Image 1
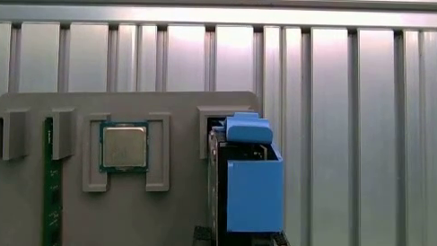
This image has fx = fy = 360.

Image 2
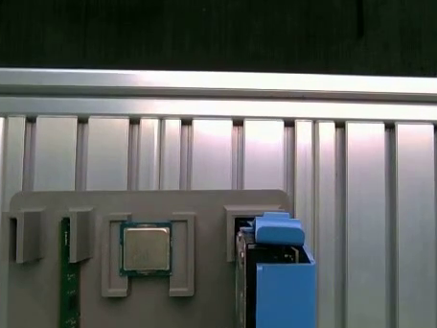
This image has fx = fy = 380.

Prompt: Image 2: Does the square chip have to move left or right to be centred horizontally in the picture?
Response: Right

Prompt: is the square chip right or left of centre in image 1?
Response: Left

